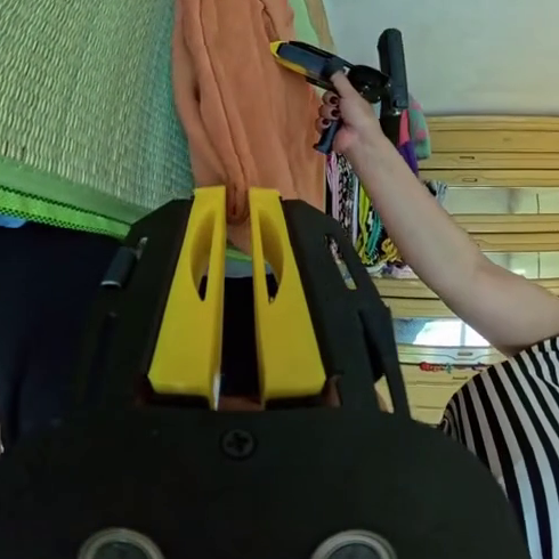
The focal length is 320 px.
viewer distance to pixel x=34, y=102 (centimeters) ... 13.3
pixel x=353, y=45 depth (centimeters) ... 139.8
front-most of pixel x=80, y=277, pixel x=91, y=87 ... pixel x=91, y=87
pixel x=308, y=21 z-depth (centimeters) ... 84.8
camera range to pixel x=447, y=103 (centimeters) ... 190.9
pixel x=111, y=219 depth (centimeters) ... 21.5
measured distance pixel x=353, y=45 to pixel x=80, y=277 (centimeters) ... 180.8
